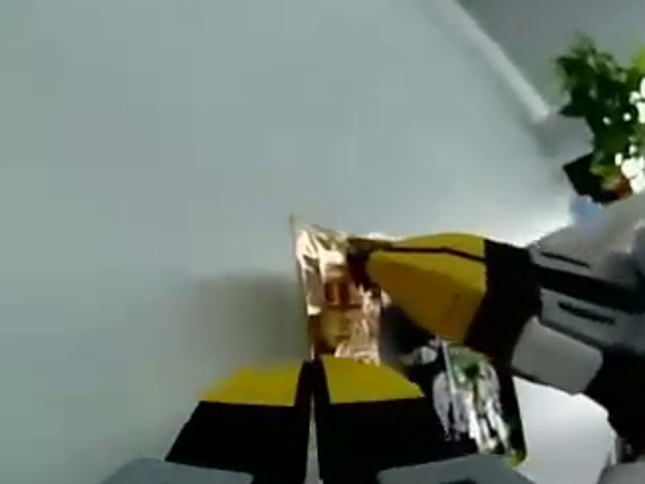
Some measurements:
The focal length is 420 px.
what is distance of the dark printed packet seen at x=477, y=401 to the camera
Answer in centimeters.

About 22.2 cm.

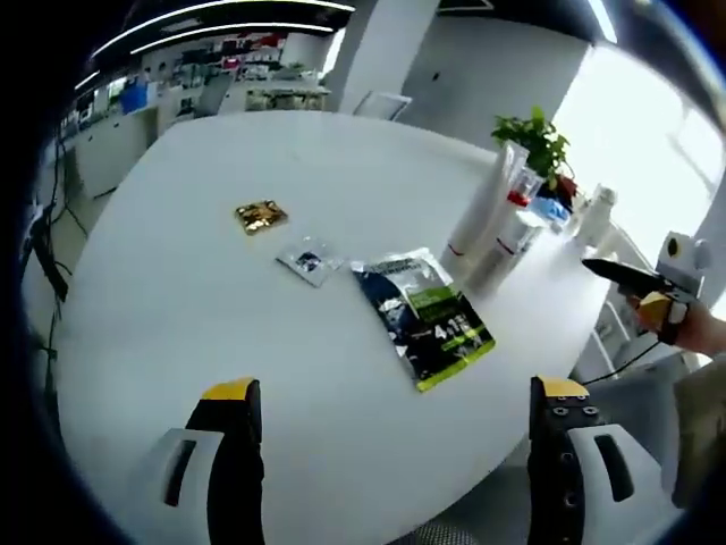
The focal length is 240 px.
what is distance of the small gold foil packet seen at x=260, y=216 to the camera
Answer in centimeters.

About 28.3 cm.

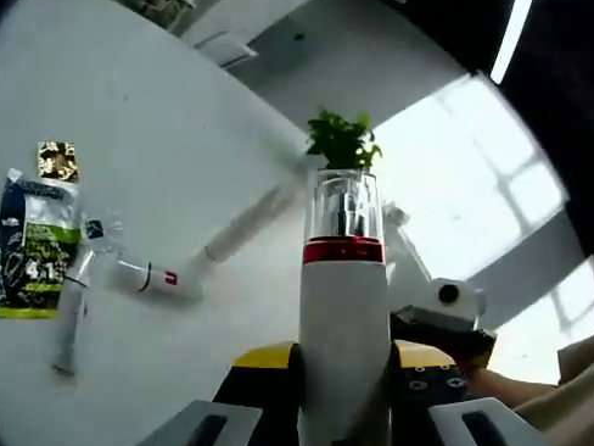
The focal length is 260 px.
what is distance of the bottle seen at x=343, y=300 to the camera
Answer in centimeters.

About 9.1 cm.

